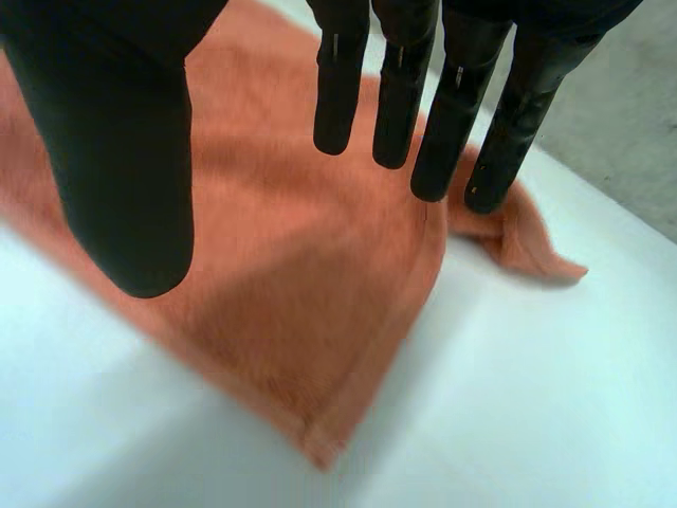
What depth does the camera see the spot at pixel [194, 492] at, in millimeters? 136 mm.
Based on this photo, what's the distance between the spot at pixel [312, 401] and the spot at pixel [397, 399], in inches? 1.6 in.
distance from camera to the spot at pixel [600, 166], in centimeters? 56.7 cm.
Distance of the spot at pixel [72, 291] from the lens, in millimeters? 169 mm.
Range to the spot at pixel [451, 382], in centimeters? 20.0 cm.
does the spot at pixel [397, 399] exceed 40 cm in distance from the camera No.
